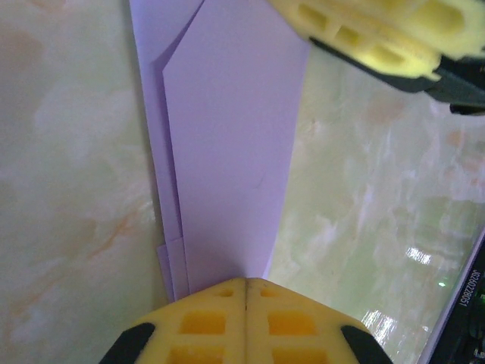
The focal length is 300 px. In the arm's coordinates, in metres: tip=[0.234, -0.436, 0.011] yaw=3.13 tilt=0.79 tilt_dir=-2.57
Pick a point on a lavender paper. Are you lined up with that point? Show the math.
Lavender paper: pixel (228, 152)
Going straight down, the gripper lands at: (244, 274)
Offset right in the picture ≈ -0.007 m
Offset up in the picture ≈ 0.039 m
Picture right, in the arm's axes = (cos(yaw), sin(yaw)) = (cos(3.13), sin(3.13)) = (-1.000, 0.012)
Picture up, in the arm's axes = (-sin(yaw), cos(yaw)) = (-0.012, -1.000)
Move = offset right · picture right + offset up · picture up = -0.007 · (-1.000, 0.012) + 0.039 · (-0.012, -1.000) = (0.007, -0.039) m
Goal = tip + move = (0.234, -0.436) + (0.007, -0.039) = (0.241, -0.475) m
Distance to move = √(0.007² + (-0.039)²) = 0.040 m
Lined up (within 0.02 m)? 0.040 ≥ 0.02, so no
